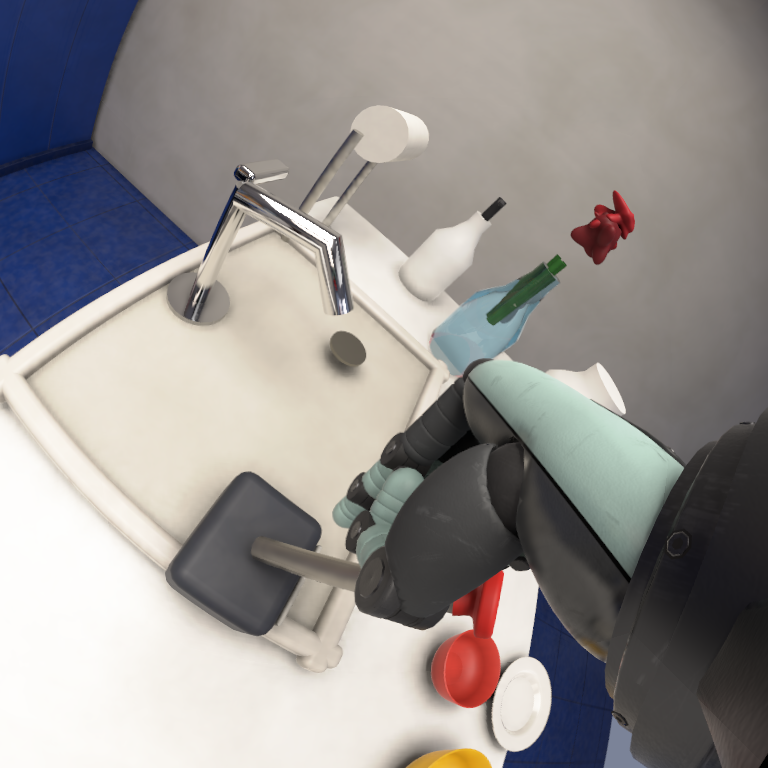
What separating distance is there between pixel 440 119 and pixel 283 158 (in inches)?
25.84

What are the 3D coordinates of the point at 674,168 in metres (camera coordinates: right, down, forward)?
(0.988, -0.733, 0.815)

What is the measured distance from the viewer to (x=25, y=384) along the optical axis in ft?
0.76

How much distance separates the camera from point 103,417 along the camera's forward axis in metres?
0.29

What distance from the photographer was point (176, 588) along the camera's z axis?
242 millimetres

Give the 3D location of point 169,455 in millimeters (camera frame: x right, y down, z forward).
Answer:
(-215, 72, 320)

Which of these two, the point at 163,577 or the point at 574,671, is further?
the point at 574,671

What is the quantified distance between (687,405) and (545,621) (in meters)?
1.50

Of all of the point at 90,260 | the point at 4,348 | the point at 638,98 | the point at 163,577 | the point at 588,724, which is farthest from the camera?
the point at 588,724

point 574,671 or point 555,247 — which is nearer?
point 555,247

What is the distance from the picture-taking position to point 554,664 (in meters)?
1.61

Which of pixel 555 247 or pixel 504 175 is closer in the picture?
pixel 504 175

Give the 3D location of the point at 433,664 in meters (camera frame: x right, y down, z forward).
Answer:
(0.061, 0.344, 0.356)

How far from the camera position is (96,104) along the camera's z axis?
1.23 meters

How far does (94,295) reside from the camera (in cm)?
116.2

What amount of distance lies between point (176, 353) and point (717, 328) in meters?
1.73

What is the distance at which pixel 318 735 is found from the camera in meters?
0.25

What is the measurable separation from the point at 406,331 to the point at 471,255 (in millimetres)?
268

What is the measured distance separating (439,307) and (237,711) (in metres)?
0.88

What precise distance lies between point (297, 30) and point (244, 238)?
46.89 inches

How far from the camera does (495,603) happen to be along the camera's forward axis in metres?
0.18

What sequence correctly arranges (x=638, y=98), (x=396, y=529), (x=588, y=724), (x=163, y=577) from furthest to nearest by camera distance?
(x=588, y=724), (x=638, y=98), (x=163, y=577), (x=396, y=529)

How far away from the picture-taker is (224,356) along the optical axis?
422 mm
